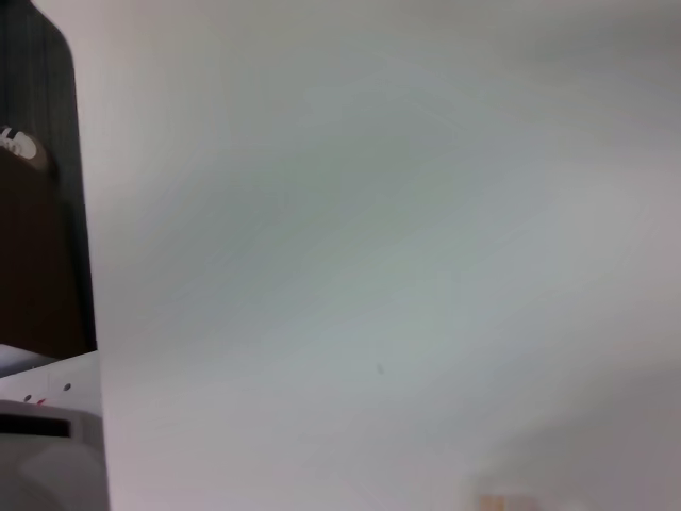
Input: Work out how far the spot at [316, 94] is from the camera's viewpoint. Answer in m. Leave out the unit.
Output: 0.255
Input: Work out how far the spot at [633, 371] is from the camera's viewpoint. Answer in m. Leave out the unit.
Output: 0.200
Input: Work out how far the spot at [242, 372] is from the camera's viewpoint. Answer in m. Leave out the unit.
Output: 0.230
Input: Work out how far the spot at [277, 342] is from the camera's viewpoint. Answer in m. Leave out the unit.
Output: 0.230
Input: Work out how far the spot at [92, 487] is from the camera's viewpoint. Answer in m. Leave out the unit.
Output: 0.622
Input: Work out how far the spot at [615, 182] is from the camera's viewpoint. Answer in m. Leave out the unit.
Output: 0.217
